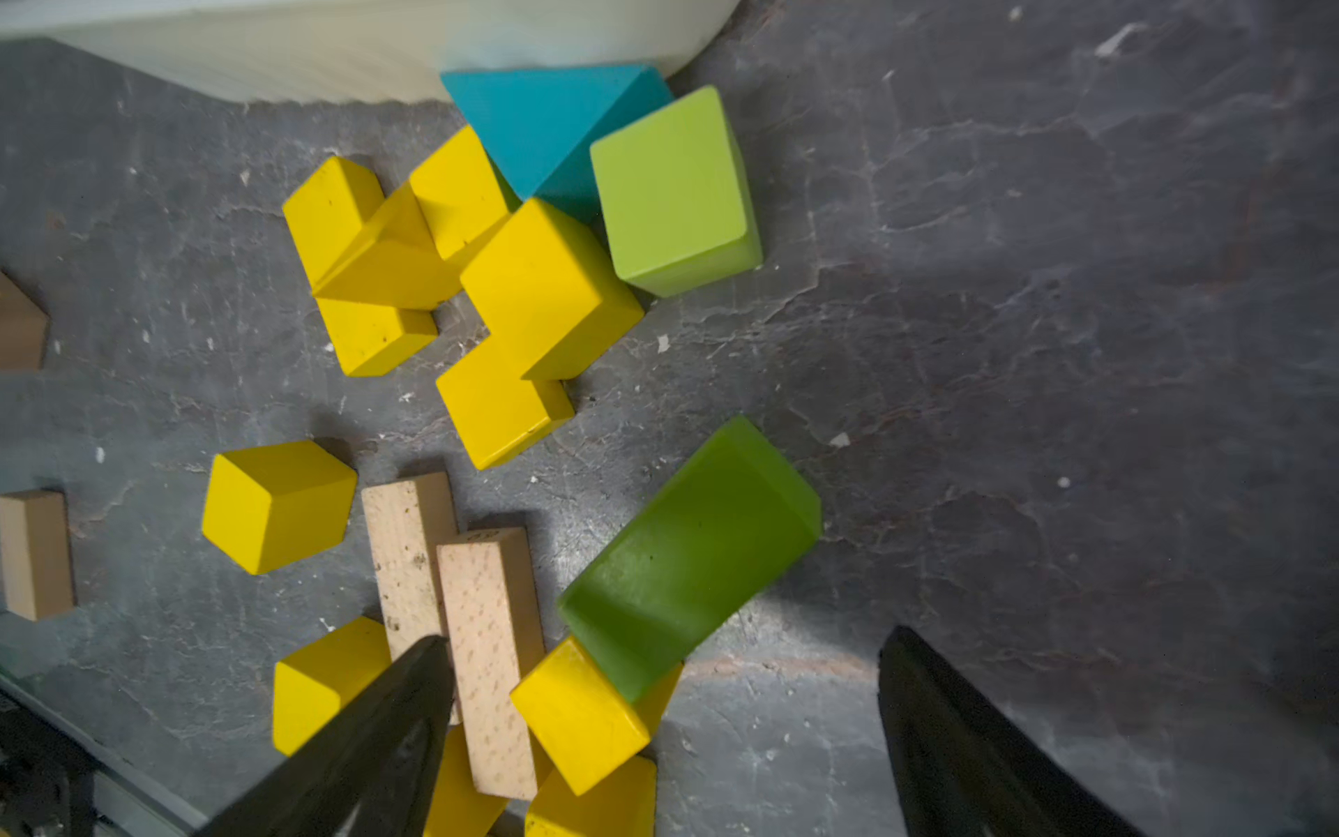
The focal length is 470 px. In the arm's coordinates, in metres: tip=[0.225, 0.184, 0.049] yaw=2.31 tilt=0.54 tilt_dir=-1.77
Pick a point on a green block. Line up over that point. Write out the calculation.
Green block: pixel (732, 521)
Spot straight below the gripper: (678, 642)
Gap right in the image ≈ 0.013 m
Gap up in the image ≈ 0.027 m
Image right, in the arm's axes = (cos(yaw), sin(yaw)) = (cos(2.31), sin(2.31)) = (-0.674, 0.739)
Image up, in the arm's axes = (-sin(yaw), cos(yaw)) = (-0.739, -0.674)
Move = gap right · image right + gap up · image up = 0.013 · (-0.674, 0.739) + 0.027 · (-0.739, -0.674) = (-0.029, -0.009) m
Goal = tip + move = (0.225, 0.184) + (-0.029, -0.009) = (0.196, 0.175) m
Length of the move = √((-0.029)² + (-0.009)²) = 0.030 m
Lined up already (within 0.02 m)? 0.030 ≥ 0.02, so no
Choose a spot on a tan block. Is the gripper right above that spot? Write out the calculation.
Tan block: pixel (485, 568)
Spot straight below the gripper: (678, 642)
Gap right in the image ≈ -0.065 m
Gap up in the image ≈ 0.003 m
Image right, in the arm's axes = (cos(yaw), sin(yaw)) = (cos(2.31), sin(2.31)) = (-0.674, 0.739)
Image up, in the arm's axes = (-sin(yaw), cos(yaw)) = (-0.739, -0.674)
Move = gap right · image right + gap up · image up = -0.065 · (-0.674, 0.739) + 0.003 · (-0.739, -0.674) = (0.042, -0.050) m
Goal = tip + move = (0.225, 0.184) + (0.042, -0.050) = (0.267, 0.134) m
Length of the move = √(0.042² + (-0.050)²) = 0.065 m
Lined up (within 0.02 m)? 0.065 ≥ 0.02, so no
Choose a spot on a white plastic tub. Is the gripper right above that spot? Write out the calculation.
White plastic tub: pixel (244, 50)
Spot straight below the gripper: (678, 642)
Gap right in the image ≈ -0.106 m
Gap up in the image ≈ 0.130 m
Image right, in the arm's axes = (cos(yaw), sin(yaw)) = (cos(2.31), sin(2.31)) = (-0.674, 0.739)
Image up, in the arm's axes = (-sin(yaw), cos(yaw)) = (-0.739, -0.674)
Move = gap right · image right + gap up · image up = -0.106 · (-0.674, 0.739) + 0.130 · (-0.739, -0.674) = (-0.025, -0.166) m
Goal = tip + move = (0.225, 0.184) + (-0.025, -0.166) = (0.200, 0.018) m
Length of the move = √((-0.025)² + (-0.166)²) = 0.168 m
Lined up (within 0.02 m)? 0.168 ≥ 0.02, so no
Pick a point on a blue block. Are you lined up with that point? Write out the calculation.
Blue block: pixel (537, 114)
Spot straight below the gripper: (678, 642)
Gap right in the image ≈ -0.033 m
Gap up in the image ≈ 0.112 m
Image right, in the arm's axes = (cos(yaw), sin(yaw)) = (cos(2.31), sin(2.31)) = (-0.674, 0.739)
Image up, in the arm's axes = (-sin(yaw), cos(yaw)) = (-0.739, -0.674)
Move = gap right · image right + gap up · image up = -0.033 · (-0.674, 0.739) + 0.112 · (-0.739, -0.674) = (-0.061, -0.100) m
Goal = tip + move = (0.225, 0.184) + (-0.061, -0.100) = (0.164, 0.084) m
Length of the move = √((-0.061)² + (-0.100)²) = 0.117 m
Lined up (within 0.02 m)? 0.117 ≥ 0.02, so no
